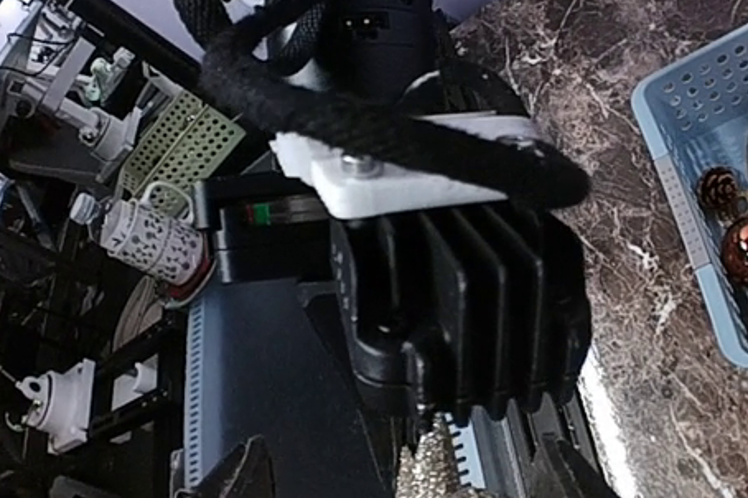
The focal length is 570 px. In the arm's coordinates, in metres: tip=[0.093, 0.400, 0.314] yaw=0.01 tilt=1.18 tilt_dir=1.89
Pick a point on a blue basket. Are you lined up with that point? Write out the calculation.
Blue basket: at (699, 108)
Where the gripper would land, going straight down: (689, 490)
Gap right in the image ≈ 0.079 m
Gap up in the image ≈ 0.251 m
Image right, in the arm's axes = (cos(yaw), sin(yaw)) = (cos(0.01), sin(0.01)) = (1.000, 0.010)
Image up, in the arm's axes = (-sin(yaw), cos(yaw)) = (-0.010, 1.000)
Move = gap right × image right + gap up × image up = 0.079 × (1.000, 0.010) + 0.251 × (-0.010, 1.000) = (0.076, 0.252) m
New position = tip + move = (0.093, 0.400) + (0.076, 0.252) = (0.169, 0.652) m
Distance to move = √(0.076² + 0.252²) = 0.263 m
Lined up (within 0.02 m)? 0.263 ≥ 0.02, so no
